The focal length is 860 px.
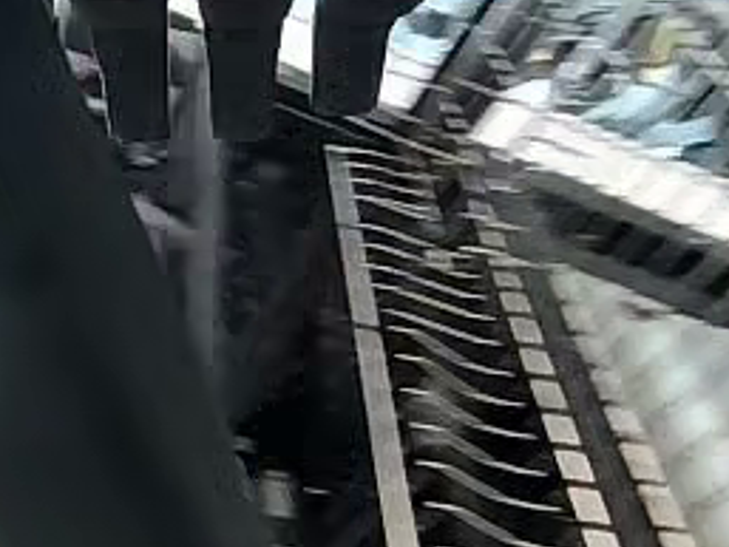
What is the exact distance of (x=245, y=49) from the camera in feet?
0.463

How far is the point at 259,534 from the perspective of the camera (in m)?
0.084

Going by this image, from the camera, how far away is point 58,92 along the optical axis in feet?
0.189

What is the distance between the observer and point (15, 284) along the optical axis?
2.16 inches

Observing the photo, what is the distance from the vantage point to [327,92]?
159 mm

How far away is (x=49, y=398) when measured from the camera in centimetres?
5.9
